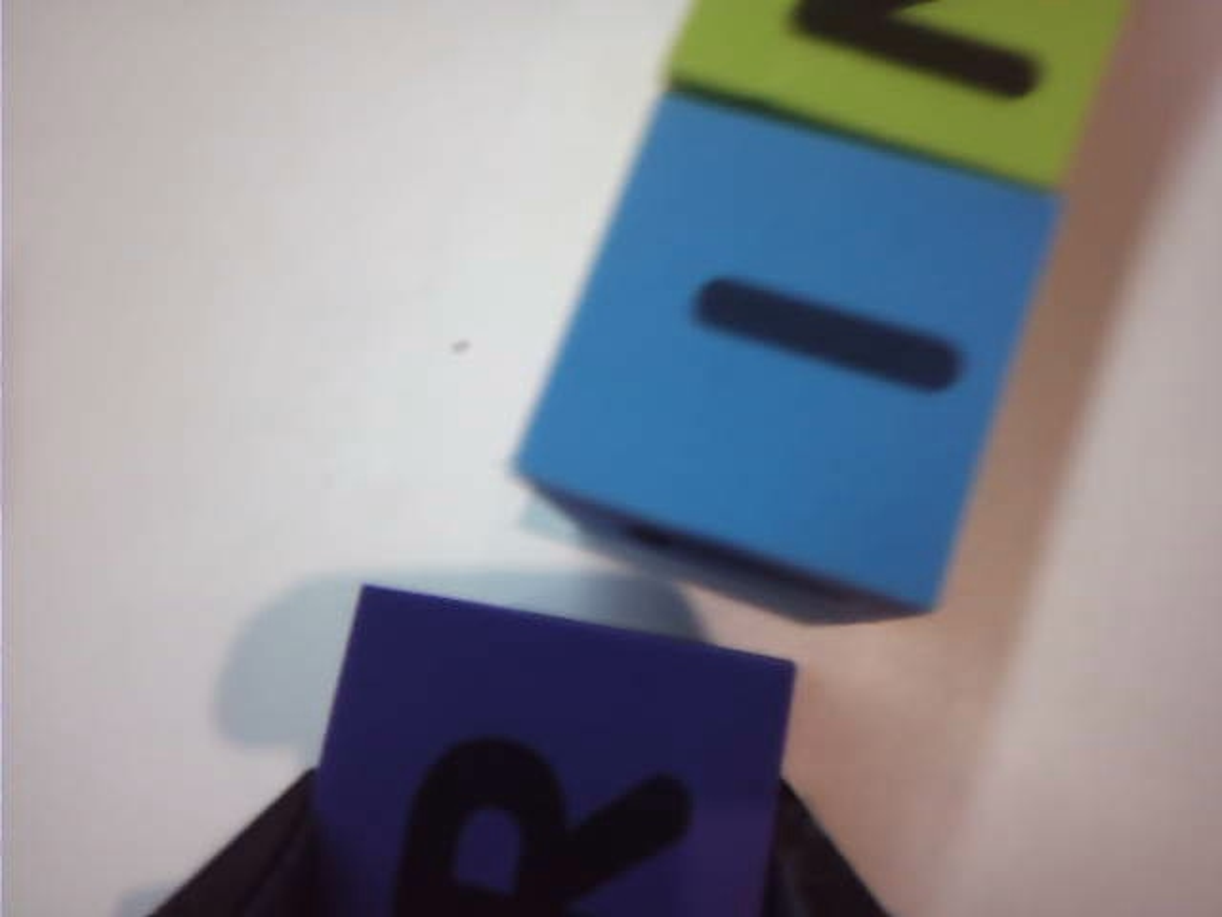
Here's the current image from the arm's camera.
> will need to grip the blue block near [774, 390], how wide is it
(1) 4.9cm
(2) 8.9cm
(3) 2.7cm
(1) 4.9cm
